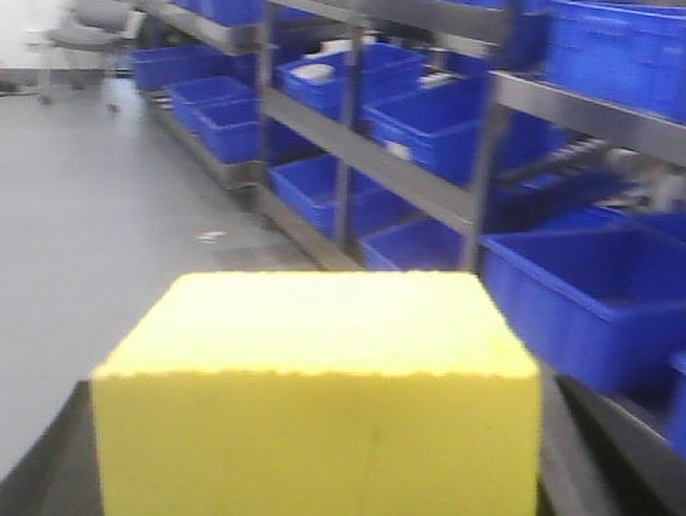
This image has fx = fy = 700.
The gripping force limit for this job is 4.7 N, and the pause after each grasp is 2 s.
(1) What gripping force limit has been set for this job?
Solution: 4.7 N
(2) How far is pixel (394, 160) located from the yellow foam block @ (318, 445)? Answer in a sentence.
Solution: distance from pixel (394, 160) to the yellow foam block @ (318, 445) is roughly 180 cm
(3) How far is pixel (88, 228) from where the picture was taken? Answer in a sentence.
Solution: The distance from the camera to pixel (88, 228) is 268 cm.
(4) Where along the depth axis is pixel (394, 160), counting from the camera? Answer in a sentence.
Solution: In camera coordinates, pixel (394, 160) has a depth of 185 cm.
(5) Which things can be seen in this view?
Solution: The view contains a yellow block, blue bins, metal shelving, a grey floor and a chair in the background.
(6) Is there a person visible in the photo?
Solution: No, there is no person visible in the photo.
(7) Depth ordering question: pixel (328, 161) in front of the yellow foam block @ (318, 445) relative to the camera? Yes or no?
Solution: No
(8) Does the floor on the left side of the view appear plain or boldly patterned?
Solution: The floor appears plain, without any bold pattern.
